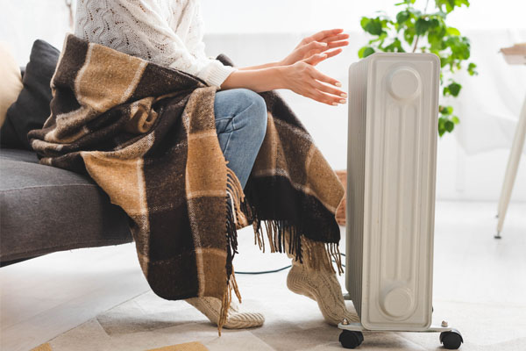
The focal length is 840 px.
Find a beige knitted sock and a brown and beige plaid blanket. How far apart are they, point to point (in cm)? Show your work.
Beige knitted sock: at (319, 282), depth ≈ 189.4 cm
Brown and beige plaid blanket: at (183, 169), depth ≈ 172.1 cm
Gap in the image plane ≈ 38.7 cm
Depth gap = 189.4 - 172.1 = 17.3 cm
Distance = √(gap in the image plane² + depth gap²) = √(38.7² + 17.3²) = 42.4 cm
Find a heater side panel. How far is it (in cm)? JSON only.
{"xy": [400, 190], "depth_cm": 165.7}
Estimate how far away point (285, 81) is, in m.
1.780
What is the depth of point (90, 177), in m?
1.753
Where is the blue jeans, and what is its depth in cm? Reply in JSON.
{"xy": [240, 128], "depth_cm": 178.7}
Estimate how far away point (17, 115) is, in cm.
224.6
